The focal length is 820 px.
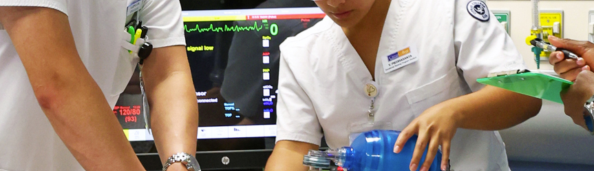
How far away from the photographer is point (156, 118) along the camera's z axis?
139 cm

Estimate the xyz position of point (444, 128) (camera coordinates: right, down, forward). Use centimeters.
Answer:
(27, 8, 156)

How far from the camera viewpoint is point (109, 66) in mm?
1318

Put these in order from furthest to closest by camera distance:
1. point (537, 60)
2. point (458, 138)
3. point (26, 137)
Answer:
point (537, 60)
point (458, 138)
point (26, 137)

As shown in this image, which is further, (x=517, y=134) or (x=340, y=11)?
(x=517, y=134)

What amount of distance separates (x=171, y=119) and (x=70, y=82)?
0.35 metres

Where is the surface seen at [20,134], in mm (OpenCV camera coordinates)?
(-414, 75, 1185)

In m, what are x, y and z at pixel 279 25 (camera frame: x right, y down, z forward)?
(-0.05, -0.18, 2.51)

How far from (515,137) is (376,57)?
0.88m

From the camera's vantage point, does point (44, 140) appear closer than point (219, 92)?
Yes

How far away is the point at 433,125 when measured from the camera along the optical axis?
1548mm

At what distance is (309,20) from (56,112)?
1.53 metres

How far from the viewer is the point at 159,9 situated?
4.69 ft

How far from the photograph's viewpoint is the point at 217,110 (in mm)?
2504

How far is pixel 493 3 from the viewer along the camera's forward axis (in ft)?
8.53

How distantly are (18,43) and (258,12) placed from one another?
4.94ft

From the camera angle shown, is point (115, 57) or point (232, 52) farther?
point (232, 52)

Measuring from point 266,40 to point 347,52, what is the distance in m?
0.68

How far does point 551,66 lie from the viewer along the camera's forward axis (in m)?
2.54

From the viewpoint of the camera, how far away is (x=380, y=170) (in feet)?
5.11

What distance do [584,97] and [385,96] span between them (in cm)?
44

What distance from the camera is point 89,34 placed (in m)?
1.24

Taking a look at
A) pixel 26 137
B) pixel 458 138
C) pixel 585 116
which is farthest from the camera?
pixel 458 138
